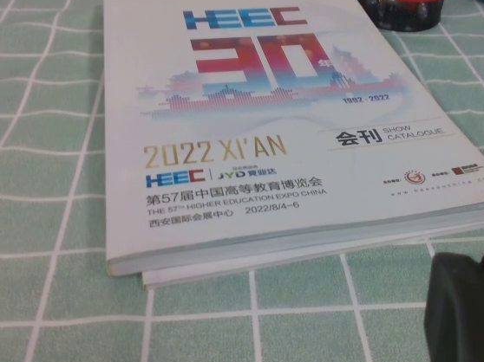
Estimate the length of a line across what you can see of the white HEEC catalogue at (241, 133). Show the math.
Real size ≈ 22.0 cm
Edges: (105, 141), (454, 123)
Size in the image = √((454 − 105)² + (141 − 123)²) = 349 px
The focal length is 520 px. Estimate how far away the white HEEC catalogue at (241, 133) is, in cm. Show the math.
Depth = focal length × real size / size in the image = 520 × 22.0 / 349 = 32.8 cm
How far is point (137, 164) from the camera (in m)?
0.299
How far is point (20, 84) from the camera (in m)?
0.384
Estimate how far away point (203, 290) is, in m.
0.258
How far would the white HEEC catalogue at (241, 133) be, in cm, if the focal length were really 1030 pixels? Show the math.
Depth = focal length × real size / size in the image = 1030 × 22.0 / 349 = 64.9 cm
